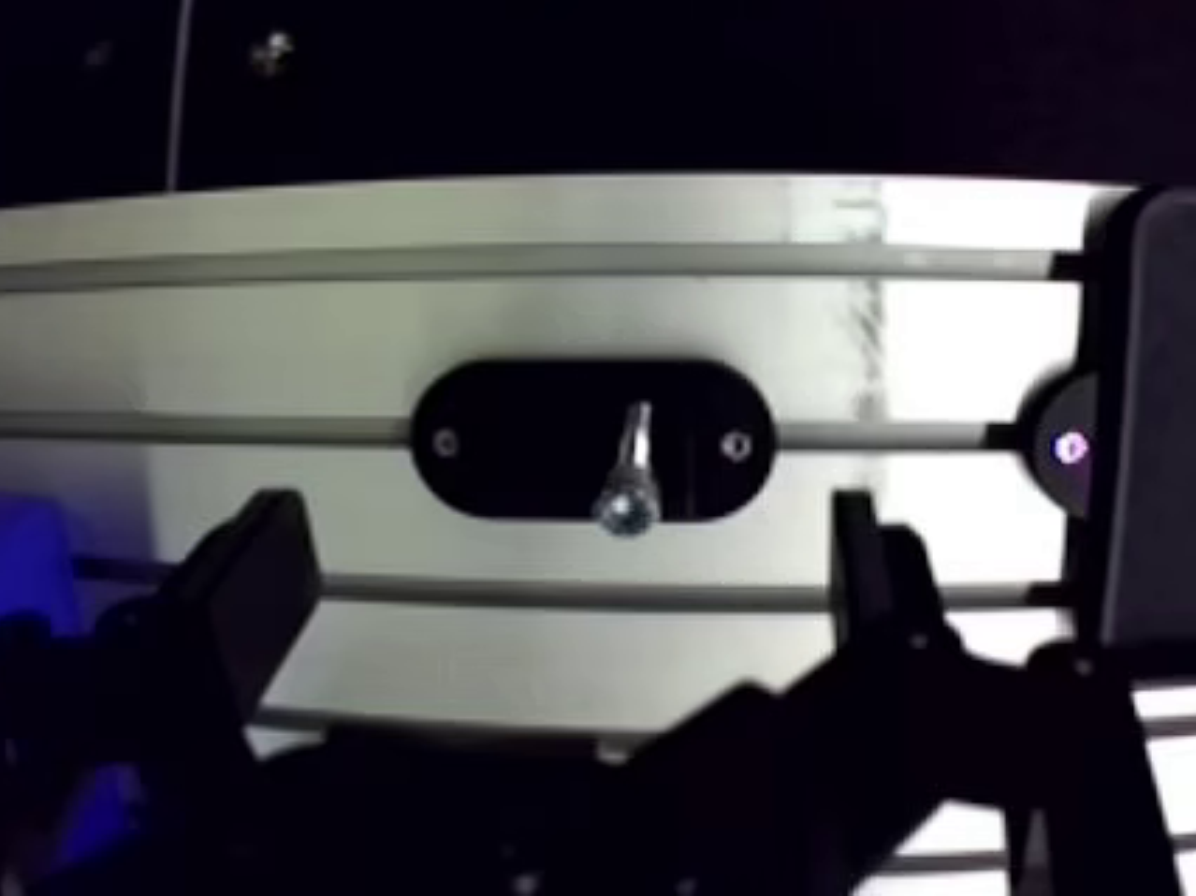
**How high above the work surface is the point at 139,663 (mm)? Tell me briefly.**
Measured up from the work surface, the point at 139,663 is at 194 mm.

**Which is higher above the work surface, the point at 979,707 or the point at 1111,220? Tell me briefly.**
Of the point at 979,707 and the point at 1111,220, the point at 979,707 is higher.

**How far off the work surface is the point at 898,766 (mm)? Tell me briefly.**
Relative to the work surface, the height of the point at 898,766 is 196 mm.

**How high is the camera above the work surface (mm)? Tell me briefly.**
The lens's height over the work surface is 300 mm.

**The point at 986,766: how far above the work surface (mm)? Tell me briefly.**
Relative to the work surface, the height of the point at 986,766 is 192 mm.

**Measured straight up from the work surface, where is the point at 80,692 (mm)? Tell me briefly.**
The point at 80,692 is 195 mm above the work surface.

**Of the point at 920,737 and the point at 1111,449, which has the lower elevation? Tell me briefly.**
Of the point at 920,737 and the point at 1111,449, the point at 1111,449 is lower.

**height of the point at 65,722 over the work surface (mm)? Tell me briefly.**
The point at 65,722 is 196 mm above the work surface.

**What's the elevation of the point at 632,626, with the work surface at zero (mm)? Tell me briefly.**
Measured up from the work surface, the point at 632,626 is at 0 mm.

